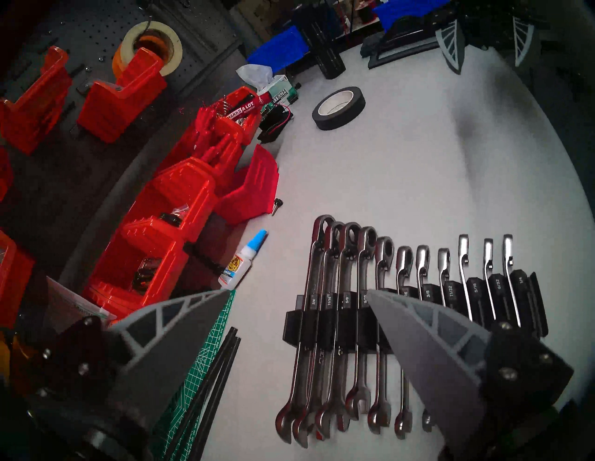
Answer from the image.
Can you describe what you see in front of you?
A row of metal wrenches in a black holder lies on a pale work surface, with red bins, a glue bottle with a blue cap and a roll of black tape nearby, and two gripper fingers in the foreground.
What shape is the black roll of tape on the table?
The black roll of tape is ring-shaped, with a round hole in the middle.
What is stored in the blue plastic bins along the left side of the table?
The plastic bins on the left are red, not blue, and they hold small items that are hard to make out.
Need depth of point 437,98 from the camera. Report lengths in cm.
32.8 cm.
distance camera point 150,204
Report lengths in cm.
38.5 cm.
what depth is the mid-length wrench at 381,372 at
Report lengths in cm.
17.2 cm.
